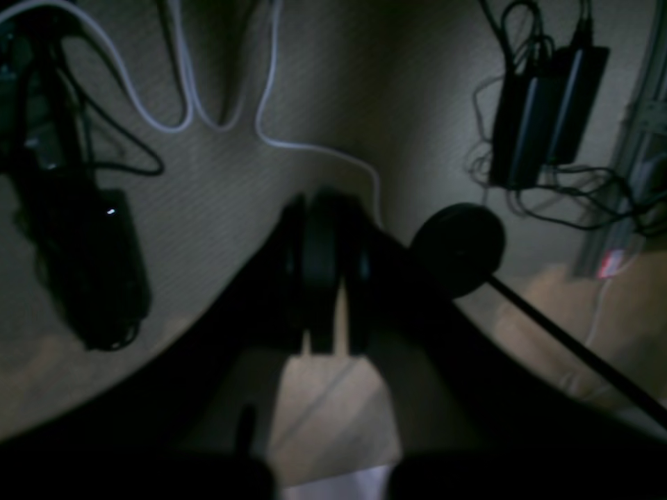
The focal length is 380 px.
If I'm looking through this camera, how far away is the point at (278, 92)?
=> I'd estimate 36 centimeters.
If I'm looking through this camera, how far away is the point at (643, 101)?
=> I'd estimate 48 centimeters.
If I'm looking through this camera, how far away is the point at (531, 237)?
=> I'd estimate 52 centimeters.
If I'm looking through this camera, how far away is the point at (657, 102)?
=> I'd estimate 48 centimeters.
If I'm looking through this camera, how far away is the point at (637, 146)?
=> I'd estimate 51 centimeters.
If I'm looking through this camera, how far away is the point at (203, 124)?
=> I'd estimate 35 centimeters.
